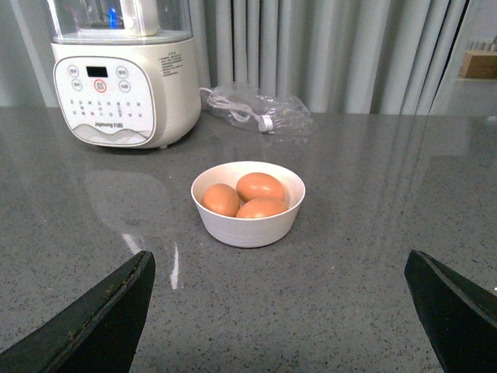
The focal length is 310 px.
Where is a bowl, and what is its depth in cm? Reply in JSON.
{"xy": [237, 232], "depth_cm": 29.2}
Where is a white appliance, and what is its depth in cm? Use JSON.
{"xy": [125, 69], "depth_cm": 42.3}
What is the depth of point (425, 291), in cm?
9.1
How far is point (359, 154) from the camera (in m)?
0.52
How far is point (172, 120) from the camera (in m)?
0.49
